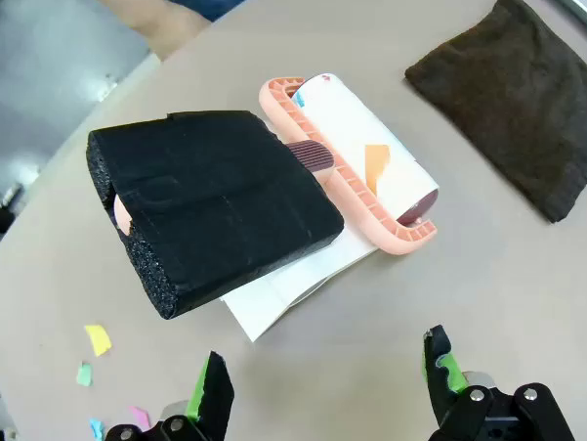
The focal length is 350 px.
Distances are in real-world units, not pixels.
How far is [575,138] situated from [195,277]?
28.4 centimetres

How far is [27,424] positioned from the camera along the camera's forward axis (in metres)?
0.26

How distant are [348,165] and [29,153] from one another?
1.35 meters

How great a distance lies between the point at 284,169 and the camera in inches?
5.94

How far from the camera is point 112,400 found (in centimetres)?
24.6

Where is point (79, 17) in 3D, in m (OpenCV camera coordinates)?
(-0.648, -0.627, 0.817)

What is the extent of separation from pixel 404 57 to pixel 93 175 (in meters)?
0.25

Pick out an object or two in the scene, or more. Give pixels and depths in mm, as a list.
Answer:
- white roll (367, 157): 191 mm
- black foam handle (222, 207): 124 mm
- white sheet (280, 295): 190 mm

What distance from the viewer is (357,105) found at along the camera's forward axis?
0.20 meters

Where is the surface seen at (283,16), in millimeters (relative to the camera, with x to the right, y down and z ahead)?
(-9, -190, 293)

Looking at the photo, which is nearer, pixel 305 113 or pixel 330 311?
pixel 305 113

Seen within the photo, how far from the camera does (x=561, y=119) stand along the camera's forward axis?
21.6 centimetres

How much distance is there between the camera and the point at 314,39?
0.28 metres

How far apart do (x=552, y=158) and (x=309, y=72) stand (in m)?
0.20

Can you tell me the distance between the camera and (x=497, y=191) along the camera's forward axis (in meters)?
0.23

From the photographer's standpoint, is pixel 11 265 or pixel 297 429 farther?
pixel 11 265

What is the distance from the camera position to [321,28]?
283 mm
